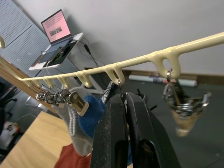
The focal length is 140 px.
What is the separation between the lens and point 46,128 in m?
0.556

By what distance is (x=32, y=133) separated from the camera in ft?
1.916

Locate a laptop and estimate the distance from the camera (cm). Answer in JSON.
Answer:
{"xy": [56, 26], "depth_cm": 126.7}

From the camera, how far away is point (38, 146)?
514mm

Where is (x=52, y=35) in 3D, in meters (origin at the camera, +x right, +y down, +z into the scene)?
(-0.593, -0.481, 1.355)

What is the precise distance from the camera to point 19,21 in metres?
1.426

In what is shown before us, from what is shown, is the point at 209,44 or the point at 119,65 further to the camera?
the point at 119,65

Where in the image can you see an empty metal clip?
(182, 108)

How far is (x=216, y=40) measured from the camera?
6.2 cm

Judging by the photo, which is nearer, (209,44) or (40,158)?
(209,44)

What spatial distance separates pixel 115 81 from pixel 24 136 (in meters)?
0.670

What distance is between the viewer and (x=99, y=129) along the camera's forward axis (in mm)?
67

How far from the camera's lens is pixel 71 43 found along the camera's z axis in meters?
1.126

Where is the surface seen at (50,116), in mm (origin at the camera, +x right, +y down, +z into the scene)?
(-270, 144, 598)

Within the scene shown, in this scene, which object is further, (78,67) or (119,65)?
(78,67)

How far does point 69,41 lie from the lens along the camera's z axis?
3.939 feet

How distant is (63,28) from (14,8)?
0.635 m

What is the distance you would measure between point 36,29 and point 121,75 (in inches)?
70.60

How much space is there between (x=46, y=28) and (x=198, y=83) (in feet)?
4.805
